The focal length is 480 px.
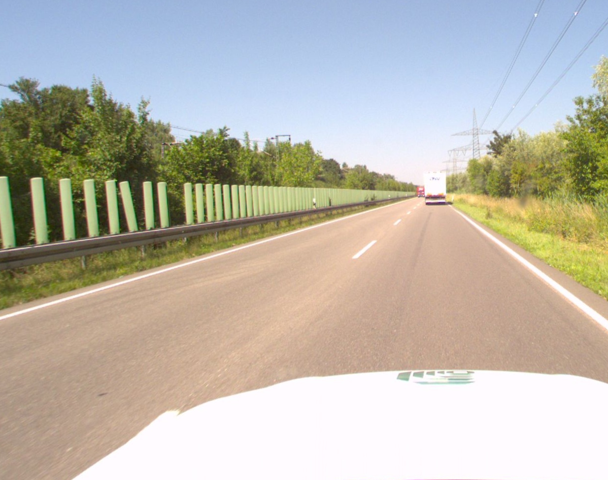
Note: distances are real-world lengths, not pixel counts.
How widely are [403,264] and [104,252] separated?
6.45 m

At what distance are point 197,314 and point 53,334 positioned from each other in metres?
1.49

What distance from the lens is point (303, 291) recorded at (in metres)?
7.81

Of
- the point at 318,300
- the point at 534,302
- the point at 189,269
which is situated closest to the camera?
the point at 534,302

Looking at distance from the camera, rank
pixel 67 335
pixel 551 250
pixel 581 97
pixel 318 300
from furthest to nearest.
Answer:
pixel 581 97
pixel 551 250
pixel 318 300
pixel 67 335

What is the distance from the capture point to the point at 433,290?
721cm

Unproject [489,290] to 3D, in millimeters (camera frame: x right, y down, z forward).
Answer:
(2781, 787, 6858)

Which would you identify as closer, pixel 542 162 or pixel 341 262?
pixel 341 262

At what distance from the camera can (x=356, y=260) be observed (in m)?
11.1

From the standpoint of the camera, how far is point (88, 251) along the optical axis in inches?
428

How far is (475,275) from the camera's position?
8.18m

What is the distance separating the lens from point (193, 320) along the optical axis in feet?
21.4

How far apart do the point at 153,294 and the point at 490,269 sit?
5816 millimetres

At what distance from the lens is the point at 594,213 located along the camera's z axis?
11.4 meters

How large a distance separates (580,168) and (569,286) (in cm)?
1474

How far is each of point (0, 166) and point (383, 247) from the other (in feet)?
30.2

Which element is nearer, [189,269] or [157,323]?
[157,323]

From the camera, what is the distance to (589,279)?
22.3 feet

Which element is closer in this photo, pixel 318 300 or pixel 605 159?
pixel 318 300

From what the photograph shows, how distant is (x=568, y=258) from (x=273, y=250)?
7.94 metres

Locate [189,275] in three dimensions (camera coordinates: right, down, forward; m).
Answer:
(-2.10, 0.65, 10.49)

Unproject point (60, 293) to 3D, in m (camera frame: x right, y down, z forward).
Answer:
(-3.89, 0.82, 9.53)

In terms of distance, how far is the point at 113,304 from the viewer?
804 centimetres
